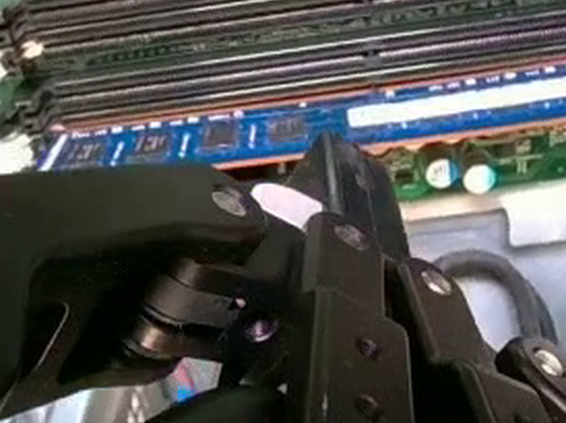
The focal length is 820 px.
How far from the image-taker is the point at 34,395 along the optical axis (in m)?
0.097

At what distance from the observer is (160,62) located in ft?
0.627

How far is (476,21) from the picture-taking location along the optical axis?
7.28 inches

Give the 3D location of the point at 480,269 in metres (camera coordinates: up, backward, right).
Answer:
(-0.017, -0.234, 0.057)

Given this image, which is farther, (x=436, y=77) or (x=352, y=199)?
(x=436, y=77)

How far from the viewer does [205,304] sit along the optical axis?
107 mm

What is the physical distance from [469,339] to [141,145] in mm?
93

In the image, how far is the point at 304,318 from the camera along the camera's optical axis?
98 mm

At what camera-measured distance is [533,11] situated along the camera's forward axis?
0.184 m

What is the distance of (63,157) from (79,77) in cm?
2.1

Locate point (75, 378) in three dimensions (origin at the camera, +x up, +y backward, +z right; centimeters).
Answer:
(-2.1, -10.2, -2.6)

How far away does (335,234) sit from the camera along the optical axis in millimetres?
120

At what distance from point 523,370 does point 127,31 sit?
118mm

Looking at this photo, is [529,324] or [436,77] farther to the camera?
[529,324]

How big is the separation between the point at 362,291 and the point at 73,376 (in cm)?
3.8

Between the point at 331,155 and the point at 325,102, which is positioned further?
the point at 325,102

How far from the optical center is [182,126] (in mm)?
186
